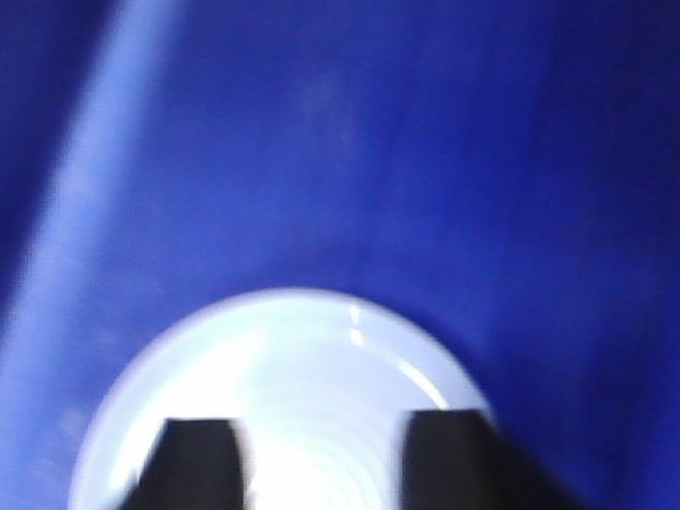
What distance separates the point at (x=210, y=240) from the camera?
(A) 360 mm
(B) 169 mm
(A)
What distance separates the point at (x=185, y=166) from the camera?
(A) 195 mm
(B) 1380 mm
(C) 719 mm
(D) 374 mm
(D)
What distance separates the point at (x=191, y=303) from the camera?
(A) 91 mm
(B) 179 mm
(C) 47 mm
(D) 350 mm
(D)
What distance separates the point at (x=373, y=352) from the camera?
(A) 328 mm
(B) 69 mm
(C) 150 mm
(A)
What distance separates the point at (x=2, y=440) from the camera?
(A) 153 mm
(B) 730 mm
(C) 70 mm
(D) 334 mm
(D)
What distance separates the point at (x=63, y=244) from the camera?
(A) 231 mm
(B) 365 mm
(B)
